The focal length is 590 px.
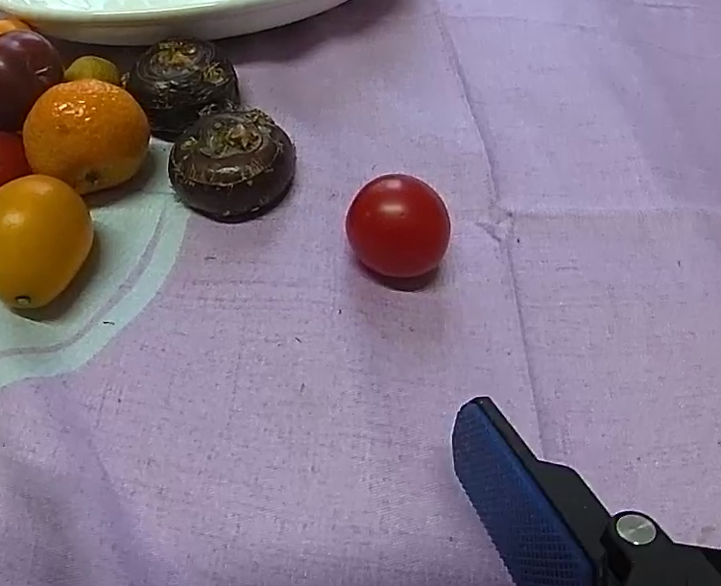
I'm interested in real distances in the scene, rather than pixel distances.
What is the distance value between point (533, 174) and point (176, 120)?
0.133 metres

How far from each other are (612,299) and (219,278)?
4.86 inches

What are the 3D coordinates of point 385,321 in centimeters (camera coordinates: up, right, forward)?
(-0.8, 0.7, 16.9)

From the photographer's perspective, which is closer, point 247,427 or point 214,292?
point 247,427

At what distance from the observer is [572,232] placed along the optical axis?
191mm

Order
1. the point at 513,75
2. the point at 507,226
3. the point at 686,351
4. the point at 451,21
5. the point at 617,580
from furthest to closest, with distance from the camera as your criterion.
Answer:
1. the point at 451,21
2. the point at 513,75
3. the point at 507,226
4. the point at 686,351
5. the point at 617,580

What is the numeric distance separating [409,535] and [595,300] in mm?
92

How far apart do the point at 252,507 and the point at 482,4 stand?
264mm

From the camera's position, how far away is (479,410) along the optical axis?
0.113m

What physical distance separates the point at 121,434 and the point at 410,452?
74 mm

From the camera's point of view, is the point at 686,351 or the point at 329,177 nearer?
the point at 686,351

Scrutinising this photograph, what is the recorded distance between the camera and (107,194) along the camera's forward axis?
7.57 inches

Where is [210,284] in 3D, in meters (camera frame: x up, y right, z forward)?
(0.002, -0.044, 0.172)

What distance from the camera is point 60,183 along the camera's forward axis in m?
0.156

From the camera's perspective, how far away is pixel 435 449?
0.483 ft

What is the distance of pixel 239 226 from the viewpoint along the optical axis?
187mm

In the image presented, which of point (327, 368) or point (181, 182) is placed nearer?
point (327, 368)

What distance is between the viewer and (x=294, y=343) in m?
0.162

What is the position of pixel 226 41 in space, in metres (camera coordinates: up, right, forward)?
(0.116, -0.059, 0.251)

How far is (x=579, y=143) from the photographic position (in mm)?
219

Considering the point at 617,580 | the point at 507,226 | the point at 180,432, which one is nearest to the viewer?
the point at 617,580

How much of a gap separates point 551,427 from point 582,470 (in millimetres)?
15

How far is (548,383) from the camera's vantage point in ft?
0.522
